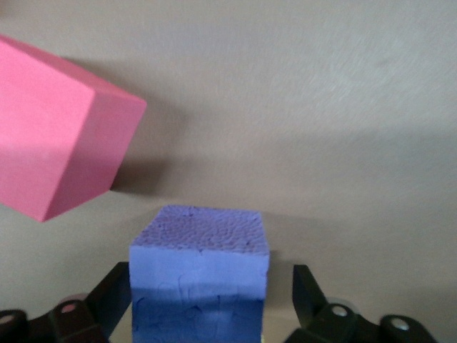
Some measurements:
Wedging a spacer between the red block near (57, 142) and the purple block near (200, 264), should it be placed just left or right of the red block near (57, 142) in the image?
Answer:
right
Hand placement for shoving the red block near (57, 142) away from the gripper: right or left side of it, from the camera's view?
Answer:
right
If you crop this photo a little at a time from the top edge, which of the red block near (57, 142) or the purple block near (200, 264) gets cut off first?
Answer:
the red block
